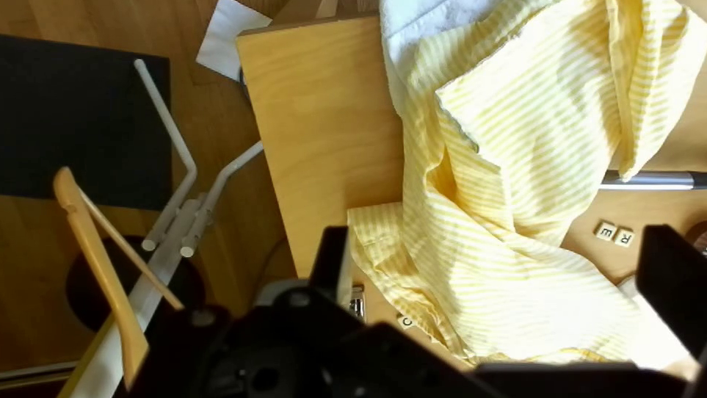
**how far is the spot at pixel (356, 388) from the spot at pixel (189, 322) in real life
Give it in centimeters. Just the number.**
3.7

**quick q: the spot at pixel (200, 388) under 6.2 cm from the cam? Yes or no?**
no

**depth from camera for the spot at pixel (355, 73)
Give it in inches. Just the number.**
19.4

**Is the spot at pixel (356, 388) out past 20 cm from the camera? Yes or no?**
no

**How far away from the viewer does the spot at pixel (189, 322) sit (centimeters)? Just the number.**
10.8

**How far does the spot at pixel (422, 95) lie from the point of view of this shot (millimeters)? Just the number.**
444

